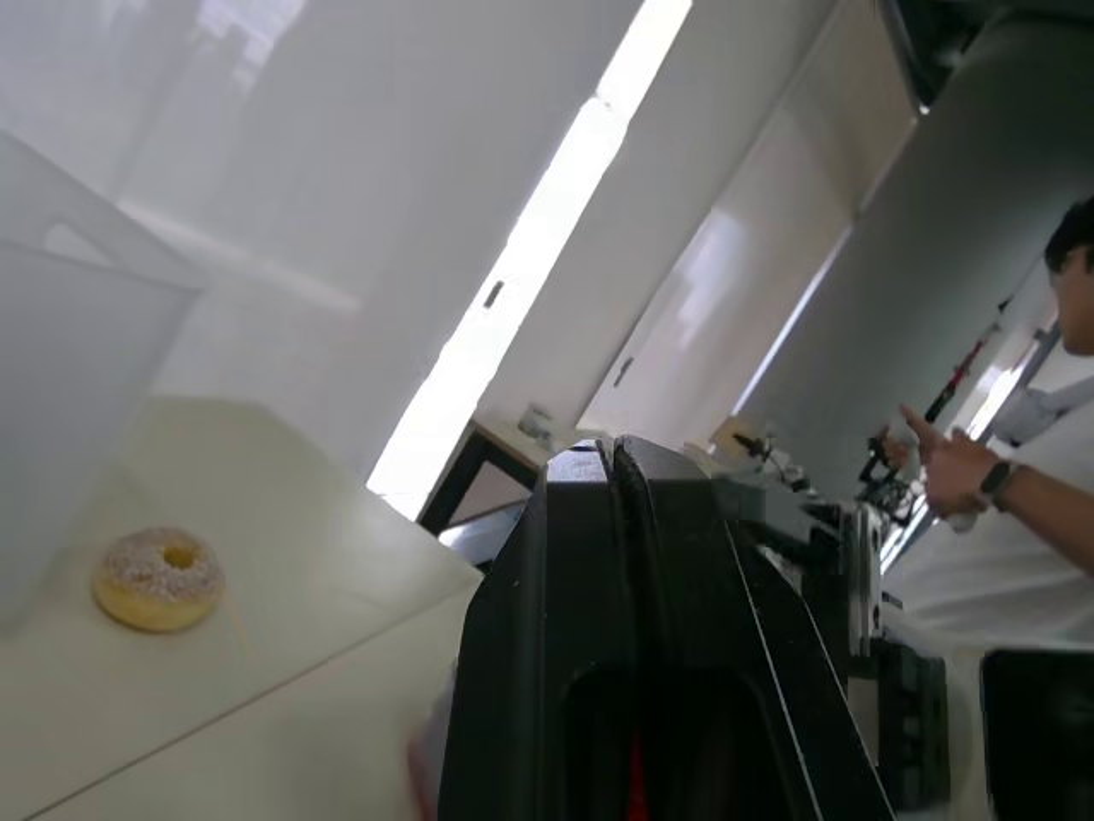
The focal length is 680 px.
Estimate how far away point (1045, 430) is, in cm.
96.3
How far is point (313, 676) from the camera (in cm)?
45.9
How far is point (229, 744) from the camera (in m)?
0.372
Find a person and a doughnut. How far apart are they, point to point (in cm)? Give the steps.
Person: pixel (1009, 496), depth ≈ 83.6 cm
Doughnut: pixel (159, 577), depth ≈ 41.4 cm
Gap in the image plane ≈ 82.1 cm
Depth gap = 83.6 − 41.4 = 42.2 cm
Total distance = √(gap in the image plane² + depth gap²) = √(82.1² + 42.2²) = 92.3 cm
